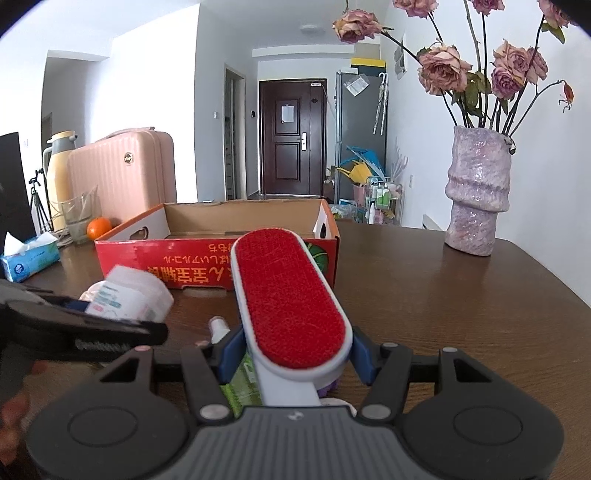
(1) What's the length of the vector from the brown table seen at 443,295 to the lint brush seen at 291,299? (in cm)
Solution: 27.6 cm
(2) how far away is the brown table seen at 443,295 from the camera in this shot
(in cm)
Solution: 33.1 cm
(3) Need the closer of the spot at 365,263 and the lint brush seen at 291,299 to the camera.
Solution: The lint brush seen at 291,299
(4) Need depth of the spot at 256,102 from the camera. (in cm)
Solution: 421.3 cm
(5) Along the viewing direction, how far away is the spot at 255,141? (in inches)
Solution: 174.3 in
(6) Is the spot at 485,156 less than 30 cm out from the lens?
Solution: No
